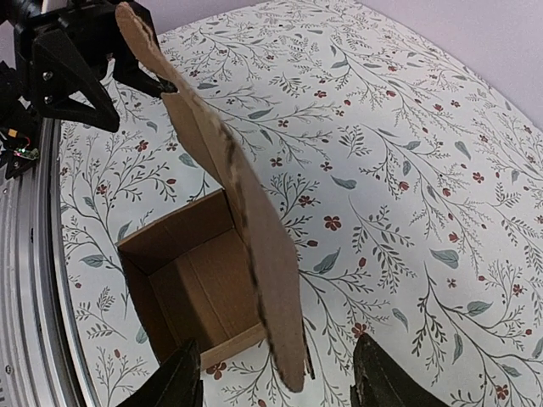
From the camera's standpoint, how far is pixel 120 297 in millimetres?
243

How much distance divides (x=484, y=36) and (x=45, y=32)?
1.989 ft

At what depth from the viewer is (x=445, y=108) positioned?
14.13 inches

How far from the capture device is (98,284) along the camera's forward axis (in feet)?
0.818

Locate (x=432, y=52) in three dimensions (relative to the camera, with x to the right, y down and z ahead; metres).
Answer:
(0.309, -0.290, 0.451)

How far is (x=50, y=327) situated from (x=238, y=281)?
218 millimetres

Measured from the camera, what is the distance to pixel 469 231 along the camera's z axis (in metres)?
0.257

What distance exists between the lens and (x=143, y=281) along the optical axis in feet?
0.752

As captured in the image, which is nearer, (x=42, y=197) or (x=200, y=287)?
(x=200, y=287)

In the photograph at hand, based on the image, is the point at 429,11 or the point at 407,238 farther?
the point at 429,11

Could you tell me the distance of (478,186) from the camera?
286 mm

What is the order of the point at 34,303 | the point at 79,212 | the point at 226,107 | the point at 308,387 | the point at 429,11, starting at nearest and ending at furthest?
the point at 308,387
the point at 34,303
the point at 79,212
the point at 226,107
the point at 429,11

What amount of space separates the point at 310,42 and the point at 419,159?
300 millimetres

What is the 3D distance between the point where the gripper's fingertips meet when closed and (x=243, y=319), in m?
0.146

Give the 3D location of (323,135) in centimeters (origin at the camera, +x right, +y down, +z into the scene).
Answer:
(6.1, -7.9, 33.6)

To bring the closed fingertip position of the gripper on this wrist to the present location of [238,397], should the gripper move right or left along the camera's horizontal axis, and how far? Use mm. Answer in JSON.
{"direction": "left", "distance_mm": 28}

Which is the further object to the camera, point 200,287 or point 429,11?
point 429,11

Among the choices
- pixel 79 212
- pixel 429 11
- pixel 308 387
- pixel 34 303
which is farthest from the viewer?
pixel 429 11

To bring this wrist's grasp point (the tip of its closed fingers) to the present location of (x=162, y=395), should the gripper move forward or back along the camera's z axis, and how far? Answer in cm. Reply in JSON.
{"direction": "back", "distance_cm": 3.5}

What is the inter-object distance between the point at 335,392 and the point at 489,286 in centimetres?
18.2

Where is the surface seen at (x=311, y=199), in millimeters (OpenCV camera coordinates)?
(39, -2, 289)

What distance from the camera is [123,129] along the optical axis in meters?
0.369

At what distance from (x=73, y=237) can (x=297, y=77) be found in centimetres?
37.2

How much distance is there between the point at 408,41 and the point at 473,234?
1.363 ft

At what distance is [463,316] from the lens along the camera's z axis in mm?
213

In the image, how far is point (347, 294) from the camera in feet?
0.775

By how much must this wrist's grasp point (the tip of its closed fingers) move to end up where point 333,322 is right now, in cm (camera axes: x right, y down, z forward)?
(5.0, 4.9, 13.1)
